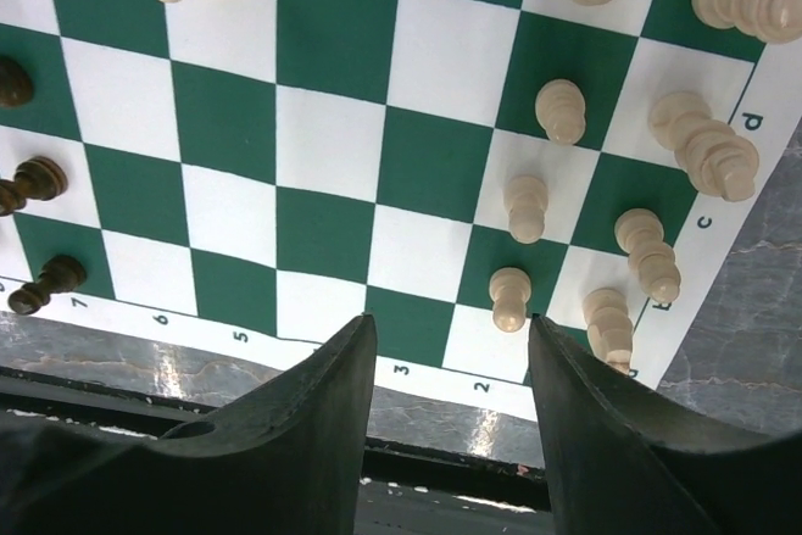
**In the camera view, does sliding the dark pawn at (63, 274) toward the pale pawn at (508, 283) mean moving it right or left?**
right

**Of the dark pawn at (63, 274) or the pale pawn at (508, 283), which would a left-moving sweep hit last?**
the dark pawn

